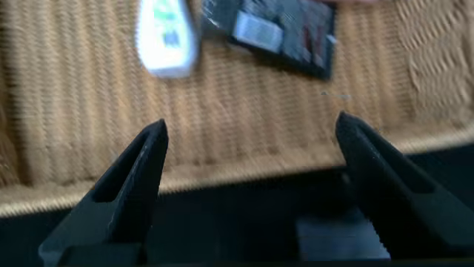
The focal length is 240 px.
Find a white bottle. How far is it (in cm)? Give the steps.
Location: (167, 39)
Edge pixels: (137, 38), (196, 38)
Size in pixels = 196 - 137 = 59 px
True size ≈ 4.8 cm
Depth = focal length × true size / size in pixels = 240 × 4.8 / 59 = 19.5 cm
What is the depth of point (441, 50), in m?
0.201
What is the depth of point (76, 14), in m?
0.225
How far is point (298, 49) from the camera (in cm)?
21.0
